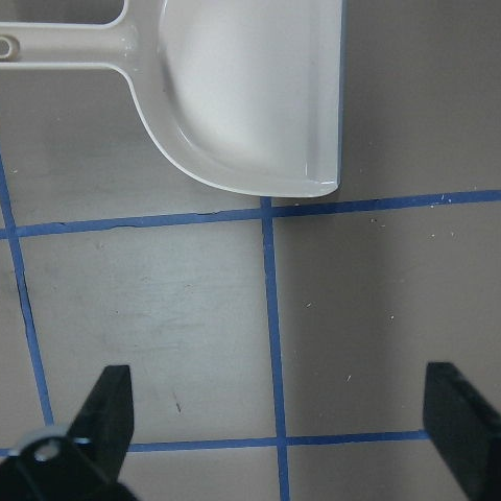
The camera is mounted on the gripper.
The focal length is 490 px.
Input: Please find the distance between the dustpan @ [236, 80] and the gripper's fingertips.
Output: 30.5 centimetres
